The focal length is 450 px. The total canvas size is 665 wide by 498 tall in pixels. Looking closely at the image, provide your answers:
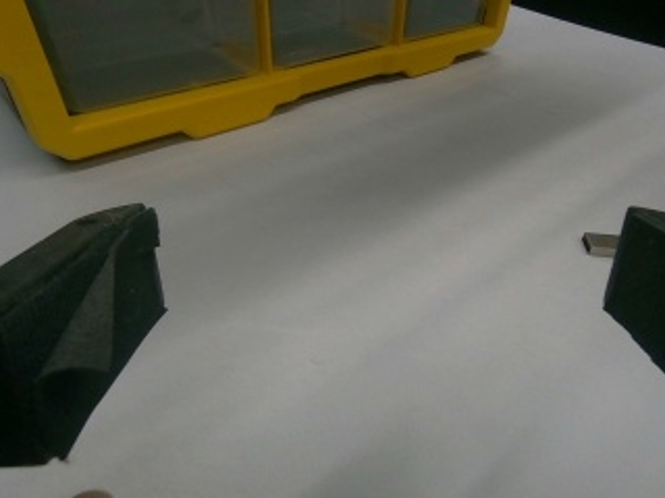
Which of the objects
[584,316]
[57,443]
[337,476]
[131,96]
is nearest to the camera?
[57,443]

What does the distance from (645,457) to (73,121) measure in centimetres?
27.6

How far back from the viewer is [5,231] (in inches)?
8.09

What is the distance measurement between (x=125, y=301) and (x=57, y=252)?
1.5 centimetres

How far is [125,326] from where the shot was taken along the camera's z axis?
8.1cm

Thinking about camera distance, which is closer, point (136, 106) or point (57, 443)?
point (57, 443)

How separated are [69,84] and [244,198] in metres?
0.10

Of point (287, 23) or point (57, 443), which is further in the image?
point (287, 23)

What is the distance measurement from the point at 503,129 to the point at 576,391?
208 mm

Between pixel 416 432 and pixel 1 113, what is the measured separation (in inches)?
12.43

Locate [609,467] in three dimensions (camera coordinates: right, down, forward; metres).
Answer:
(0.084, 0.066, 0.130)

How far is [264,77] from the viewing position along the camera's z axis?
0.940 feet

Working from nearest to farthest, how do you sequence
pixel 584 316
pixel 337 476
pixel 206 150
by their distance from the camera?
pixel 337 476, pixel 584 316, pixel 206 150

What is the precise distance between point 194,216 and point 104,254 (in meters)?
0.15

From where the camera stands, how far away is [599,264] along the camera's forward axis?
0.20 metres

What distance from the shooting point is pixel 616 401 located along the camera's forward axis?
0.15 meters

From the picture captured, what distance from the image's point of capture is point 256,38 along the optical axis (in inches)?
10.83

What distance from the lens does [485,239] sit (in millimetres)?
213

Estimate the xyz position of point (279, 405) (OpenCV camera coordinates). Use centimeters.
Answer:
(-1.7, 5.0, 14.5)

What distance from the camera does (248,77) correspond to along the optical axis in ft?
0.93

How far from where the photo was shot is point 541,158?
27.6cm

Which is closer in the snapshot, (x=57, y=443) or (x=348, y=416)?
(x=57, y=443)

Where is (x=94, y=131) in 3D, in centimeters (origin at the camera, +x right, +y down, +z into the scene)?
(-12.0, -5.9, 23.4)
